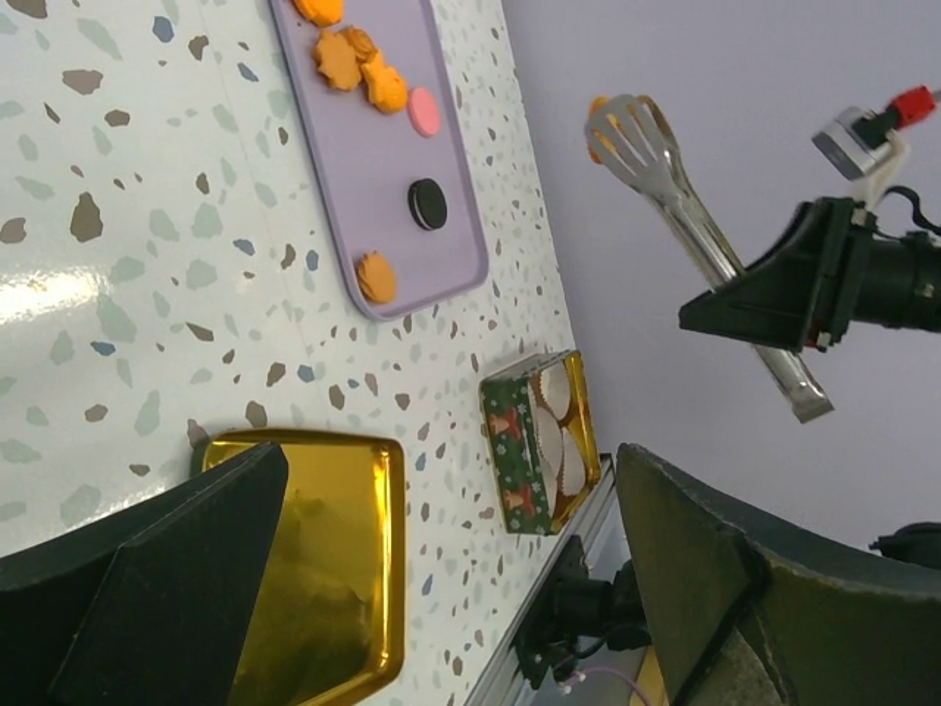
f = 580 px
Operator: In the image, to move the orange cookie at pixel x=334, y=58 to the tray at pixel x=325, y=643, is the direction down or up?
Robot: down
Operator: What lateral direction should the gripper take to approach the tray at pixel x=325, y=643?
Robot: left
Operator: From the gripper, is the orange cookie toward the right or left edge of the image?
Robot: left
